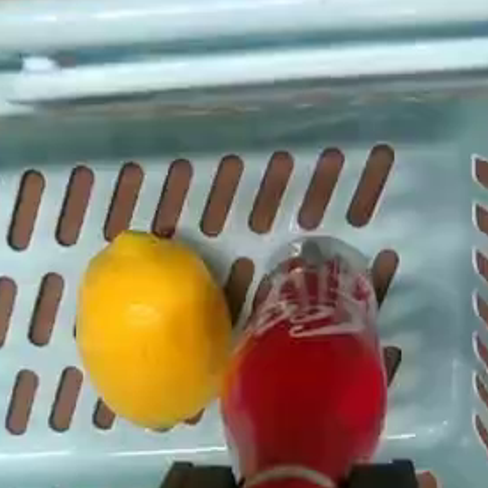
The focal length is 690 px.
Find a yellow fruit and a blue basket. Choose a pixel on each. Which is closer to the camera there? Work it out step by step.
Yellow fruit: pixel (152, 331), depth ≈ 26.1 cm
Blue basket: pixel (294, 6), depth ≈ 11.2 cm
Compare the depths: 11.2 < 26.1
Answer: blue basket
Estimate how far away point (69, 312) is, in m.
0.317
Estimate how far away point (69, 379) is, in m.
0.329
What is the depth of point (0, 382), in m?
0.328
